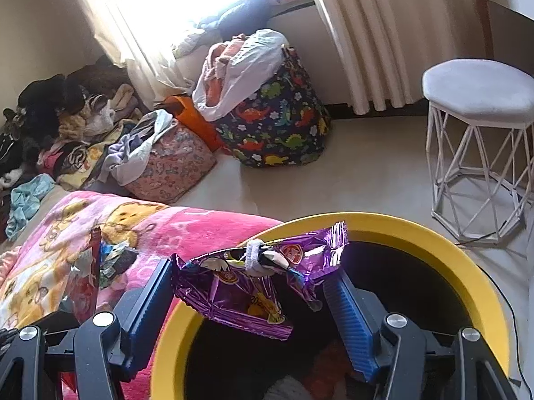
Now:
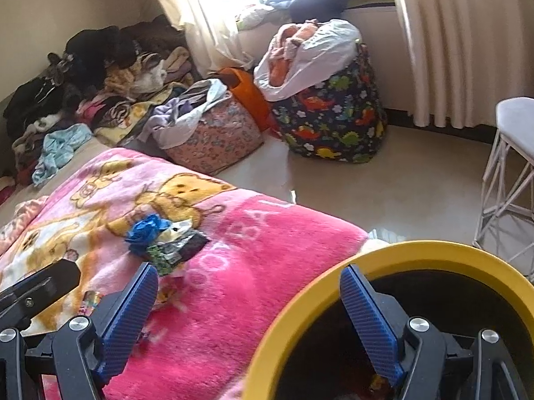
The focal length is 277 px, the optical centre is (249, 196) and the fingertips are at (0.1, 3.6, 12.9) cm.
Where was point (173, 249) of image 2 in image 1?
[109, 265]
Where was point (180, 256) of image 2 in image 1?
[114, 269]
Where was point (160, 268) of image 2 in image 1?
[101, 283]
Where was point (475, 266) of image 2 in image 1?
[389, 233]
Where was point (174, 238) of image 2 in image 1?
[112, 257]
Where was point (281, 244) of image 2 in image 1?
[199, 247]
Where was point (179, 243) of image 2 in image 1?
[114, 260]
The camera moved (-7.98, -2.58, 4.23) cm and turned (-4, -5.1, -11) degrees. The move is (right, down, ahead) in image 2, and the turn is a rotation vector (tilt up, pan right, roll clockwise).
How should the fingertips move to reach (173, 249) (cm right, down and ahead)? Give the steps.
In image 1: (109, 265)
Lens distortion: too large to triangulate
Estimated depth: about 30.2 cm
Right of the camera: about -8.5 cm
Down from the camera: about 6.0 cm
From the fingertips = (right, down, depth) - fingertips = (-8.5, 6.0, 30.2) - (0.1, 3.6, 12.9) = (-8.6, 2.4, 17.3) cm
If I closed now, would that point be between the fingertips? no
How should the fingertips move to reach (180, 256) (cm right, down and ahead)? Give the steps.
In image 1: (114, 269)
Lens distortion: too large to triangulate
Estimated depth: about 29.6 cm
Right of the camera: about -7.6 cm
Down from the camera: about 6.7 cm
From the fingertips = (right, down, depth) - fingertips = (-7.6, 6.7, 29.6) - (0.1, 3.6, 12.9) = (-7.7, 3.1, 16.7) cm
If I closed now, would that point be between the fingertips? no
